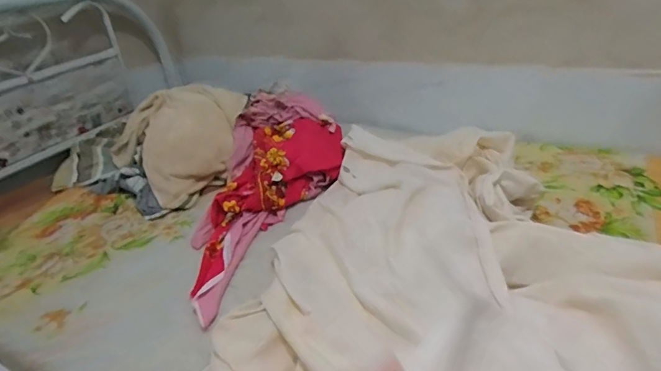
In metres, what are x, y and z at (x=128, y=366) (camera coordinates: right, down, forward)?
(-0.356, 0.321, 0.763)

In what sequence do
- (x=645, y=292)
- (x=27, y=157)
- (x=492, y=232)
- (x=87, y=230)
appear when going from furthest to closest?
1. (x=27, y=157)
2. (x=87, y=230)
3. (x=492, y=232)
4. (x=645, y=292)

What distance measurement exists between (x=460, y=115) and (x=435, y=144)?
412 mm

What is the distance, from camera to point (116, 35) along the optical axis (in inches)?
58.37

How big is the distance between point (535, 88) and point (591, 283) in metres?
0.997

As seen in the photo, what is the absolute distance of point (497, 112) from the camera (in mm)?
1599

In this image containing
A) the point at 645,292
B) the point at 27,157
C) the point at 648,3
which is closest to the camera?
the point at 645,292

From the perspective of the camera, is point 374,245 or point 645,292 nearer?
point 645,292

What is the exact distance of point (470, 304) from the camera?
720mm

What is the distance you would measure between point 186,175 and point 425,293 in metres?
0.772

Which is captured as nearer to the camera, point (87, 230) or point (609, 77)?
point (87, 230)

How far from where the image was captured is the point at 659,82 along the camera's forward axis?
135.6cm

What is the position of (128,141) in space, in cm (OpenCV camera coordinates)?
(-64.4, -14.1, 137.4)

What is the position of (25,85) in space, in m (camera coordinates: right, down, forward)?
(-0.937, -0.306, 1.325)

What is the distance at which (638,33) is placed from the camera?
4.324 feet

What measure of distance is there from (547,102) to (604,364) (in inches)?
44.30

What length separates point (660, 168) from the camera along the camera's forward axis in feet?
3.795

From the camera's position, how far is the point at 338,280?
28.68 inches

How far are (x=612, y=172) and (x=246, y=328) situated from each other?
1.039 meters

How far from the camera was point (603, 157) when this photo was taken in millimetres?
1239

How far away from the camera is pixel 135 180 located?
4.252 ft

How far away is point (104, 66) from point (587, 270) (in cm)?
154.9

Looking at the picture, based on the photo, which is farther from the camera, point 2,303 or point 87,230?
point 87,230
